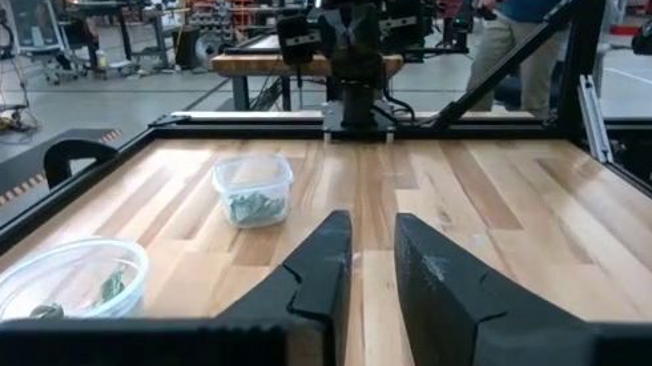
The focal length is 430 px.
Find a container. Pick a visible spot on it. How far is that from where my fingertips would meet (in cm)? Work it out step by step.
Where the fingertips would meet: at (378, 236), depth ≈ 11.0 cm
Container: at (245, 172), depth ≈ 58.7 cm
Ahead = object depth - fingertip depth = 58.7 - 11.0 = 47.7 cm
Right of the fingertips ≈ -13.7 cm
Down from the fingertips ≈ -0.4 cm
Distance = sqrt(ahead^2 + right^2 + down^2) = sqrt(47.7^2 + (-13.7)^2 + (-0.4)^2) = 49.6 cm
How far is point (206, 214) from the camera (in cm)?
51.4
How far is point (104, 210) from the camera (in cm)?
52.3
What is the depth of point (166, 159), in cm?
69.3
